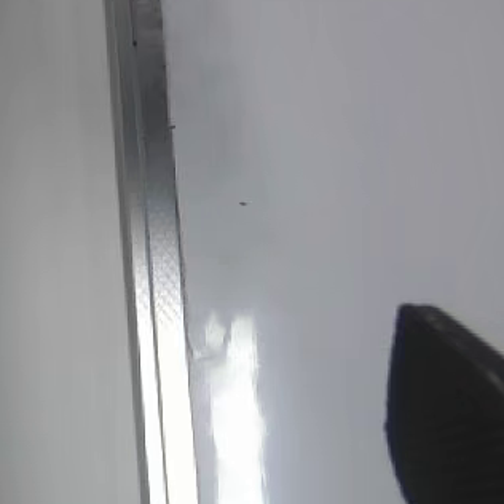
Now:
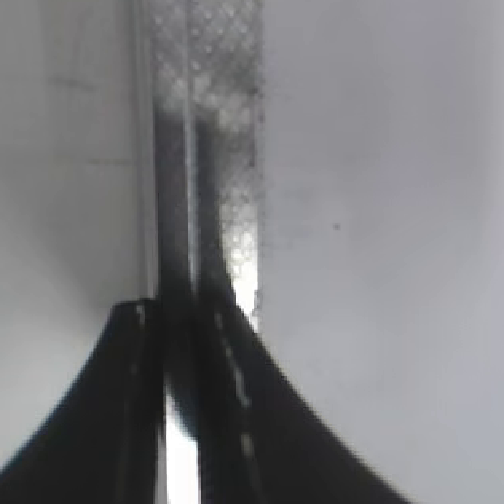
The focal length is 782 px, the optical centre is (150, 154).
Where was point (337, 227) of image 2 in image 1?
[193, 0]
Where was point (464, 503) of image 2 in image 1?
[272, 149]
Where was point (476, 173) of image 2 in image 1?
out of view
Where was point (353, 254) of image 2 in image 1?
[202, 13]
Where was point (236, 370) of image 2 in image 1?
on the gripper
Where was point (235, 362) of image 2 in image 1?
on the gripper
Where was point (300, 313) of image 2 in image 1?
[179, 42]
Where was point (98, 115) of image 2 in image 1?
out of view
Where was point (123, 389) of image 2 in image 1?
on the gripper
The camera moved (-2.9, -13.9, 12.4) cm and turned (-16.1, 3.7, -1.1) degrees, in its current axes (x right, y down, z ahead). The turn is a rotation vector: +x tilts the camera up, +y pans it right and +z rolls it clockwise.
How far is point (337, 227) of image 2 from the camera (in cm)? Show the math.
Same point in image 1: (193, 0)
Lens distortion: small
Without the rotation = (193, 0) rotated by (16.1, -3.7, 1.1) degrees = (149, -248)
Shift in y = -248 − 227 = -475 px
Pixels from centre = -248 − 154 = -402 px
Depth = (focal length × move down − pixels from centre × move ahead) / shift = (782 × (-13.9) − (-402) × 12.4) / (-475) = (-10869.8 − (-4984.8)) / (-475) = -5885 / (-475) = 12.4 cm
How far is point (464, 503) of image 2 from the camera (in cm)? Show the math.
Same point in image 1: (272, 149)
Lens distortion: small
Without the rotation = (272, 149) rotated by (16.1, -3.7, 1.1) degrees = (227, -74)
Shift in y = -74 − 503 = -577 px
Pixels from centre = -74 − 154 = -228 px
Depth = (focal length × move down − pixels from centre × move ahead) / shift = (782 × (-13.9) − (-228) × 12.4) / (-577) = (-10869.8 − (-2827.2)) / (-577) = -8042.6 / (-577) = 13.9 cm
